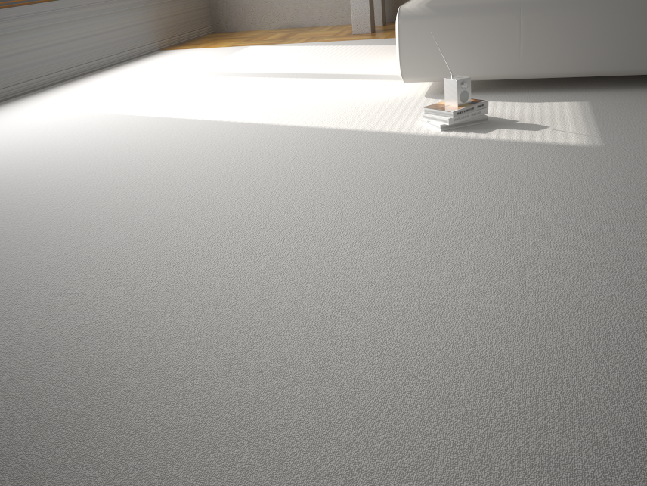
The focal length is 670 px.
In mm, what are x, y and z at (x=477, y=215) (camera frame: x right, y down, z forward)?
(506, -92, 2203)

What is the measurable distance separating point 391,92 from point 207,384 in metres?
2.92

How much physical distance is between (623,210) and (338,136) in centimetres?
147

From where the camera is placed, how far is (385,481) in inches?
47.0

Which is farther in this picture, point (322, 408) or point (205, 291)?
point (205, 291)

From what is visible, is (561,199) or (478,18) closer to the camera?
(561,199)

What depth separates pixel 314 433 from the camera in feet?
4.32

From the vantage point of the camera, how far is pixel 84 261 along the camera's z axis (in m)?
2.15

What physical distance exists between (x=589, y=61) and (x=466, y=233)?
198 cm

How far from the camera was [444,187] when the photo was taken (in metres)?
2.47

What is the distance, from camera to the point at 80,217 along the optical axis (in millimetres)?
2522

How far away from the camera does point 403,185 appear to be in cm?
253

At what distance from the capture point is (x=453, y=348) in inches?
60.2

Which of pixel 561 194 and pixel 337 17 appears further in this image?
pixel 337 17

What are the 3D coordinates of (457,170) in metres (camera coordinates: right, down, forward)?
(0.53, -0.29, 2.62)

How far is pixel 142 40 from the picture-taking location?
6.73 m

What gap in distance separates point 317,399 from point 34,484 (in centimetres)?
55

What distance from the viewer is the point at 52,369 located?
5.25 feet

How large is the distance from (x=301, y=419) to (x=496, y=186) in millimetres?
1381

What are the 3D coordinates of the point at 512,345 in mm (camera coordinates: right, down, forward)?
(423, 227, 1520)

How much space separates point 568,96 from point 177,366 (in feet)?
9.23

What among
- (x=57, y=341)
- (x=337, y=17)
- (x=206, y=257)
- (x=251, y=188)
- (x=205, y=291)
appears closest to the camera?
(x=57, y=341)

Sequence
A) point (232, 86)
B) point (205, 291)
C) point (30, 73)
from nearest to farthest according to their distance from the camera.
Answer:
point (205, 291)
point (232, 86)
point (30, 73)
